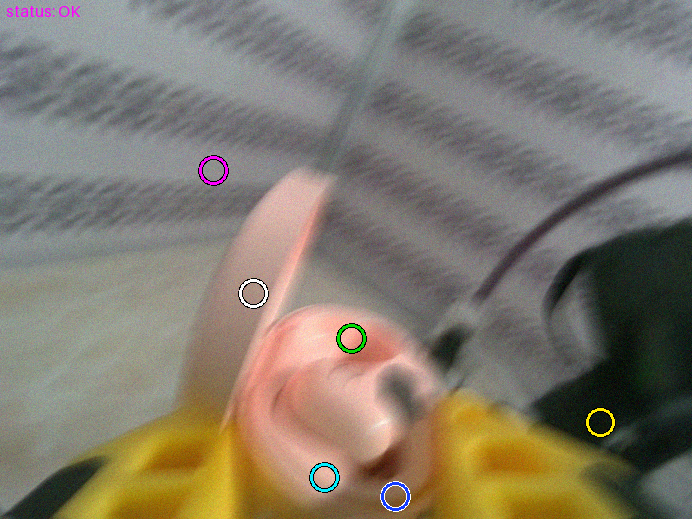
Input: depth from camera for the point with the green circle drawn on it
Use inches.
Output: About 4.4 inches.
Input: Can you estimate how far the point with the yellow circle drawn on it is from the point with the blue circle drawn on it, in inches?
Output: The distance is about 8.0 inches.
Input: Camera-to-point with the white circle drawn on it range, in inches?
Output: About 2.5 inches.
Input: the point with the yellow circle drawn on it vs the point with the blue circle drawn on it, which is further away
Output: The point with the yellow circle drawn on it is further away.
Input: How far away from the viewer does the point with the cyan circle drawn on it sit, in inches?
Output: It's roughly 2.6 inches from the lens.
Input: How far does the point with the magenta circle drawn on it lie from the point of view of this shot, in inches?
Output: 26.3 inches or so.
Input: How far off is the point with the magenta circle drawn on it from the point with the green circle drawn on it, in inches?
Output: It's about 24.3 inches.
